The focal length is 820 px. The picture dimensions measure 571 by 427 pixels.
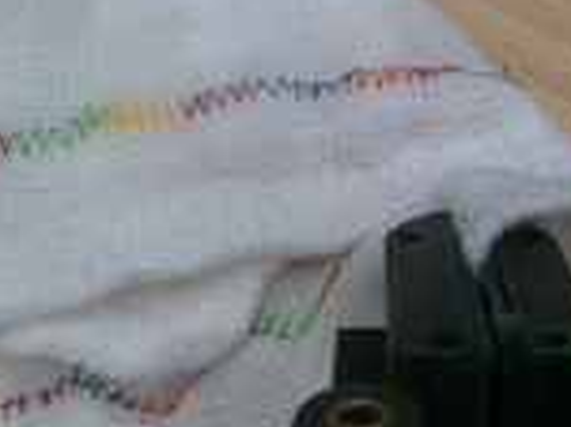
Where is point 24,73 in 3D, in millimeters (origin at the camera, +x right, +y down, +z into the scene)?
(-34, -19, 116)

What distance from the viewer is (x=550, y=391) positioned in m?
0.072

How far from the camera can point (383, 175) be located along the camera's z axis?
0.358 ft

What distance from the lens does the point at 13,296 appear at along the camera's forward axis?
10.2 centimetres

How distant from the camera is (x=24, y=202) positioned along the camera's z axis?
0.355 feet

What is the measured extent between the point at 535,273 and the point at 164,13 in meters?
0.069

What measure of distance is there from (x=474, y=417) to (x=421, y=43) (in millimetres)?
66

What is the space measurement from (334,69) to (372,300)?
1.39 inches

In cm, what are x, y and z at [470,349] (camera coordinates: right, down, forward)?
(1.7, 1.3, 7.4)

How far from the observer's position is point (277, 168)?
11.0 centimetres

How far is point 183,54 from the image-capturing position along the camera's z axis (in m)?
0.121

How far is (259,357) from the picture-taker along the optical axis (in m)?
0.104

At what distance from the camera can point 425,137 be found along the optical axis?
112mm

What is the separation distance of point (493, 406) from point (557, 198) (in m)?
0.030

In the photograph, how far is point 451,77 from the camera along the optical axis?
4.63 inches

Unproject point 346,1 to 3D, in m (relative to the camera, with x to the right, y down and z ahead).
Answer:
(0.010, -0.032, 0.126)

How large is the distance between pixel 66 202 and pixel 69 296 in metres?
0.013
